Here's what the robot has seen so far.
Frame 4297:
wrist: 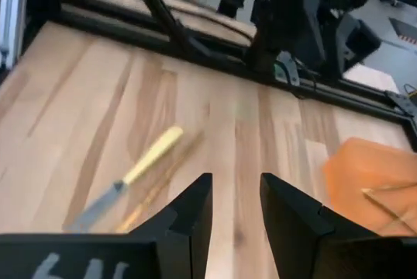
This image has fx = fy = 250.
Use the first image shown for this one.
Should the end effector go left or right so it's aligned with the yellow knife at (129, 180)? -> left
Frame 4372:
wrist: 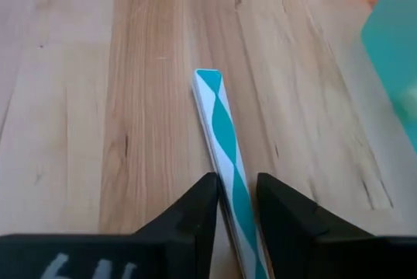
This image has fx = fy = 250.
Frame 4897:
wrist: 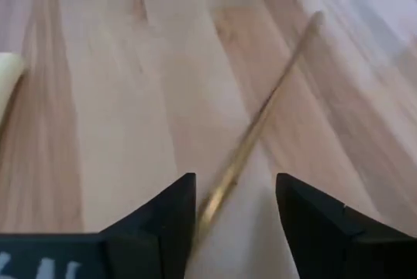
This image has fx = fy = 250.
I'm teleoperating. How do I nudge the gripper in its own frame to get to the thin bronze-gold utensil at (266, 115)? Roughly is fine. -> right 2 cm, then up 2 cm, then forward 4 cm
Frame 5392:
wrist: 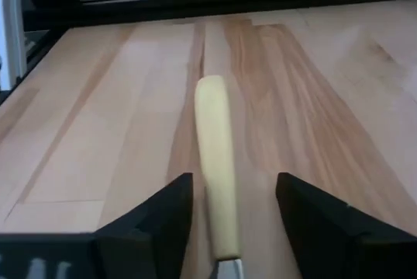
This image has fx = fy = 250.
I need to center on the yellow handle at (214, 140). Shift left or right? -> left
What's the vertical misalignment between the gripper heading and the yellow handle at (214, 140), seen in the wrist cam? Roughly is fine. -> up 2 cm
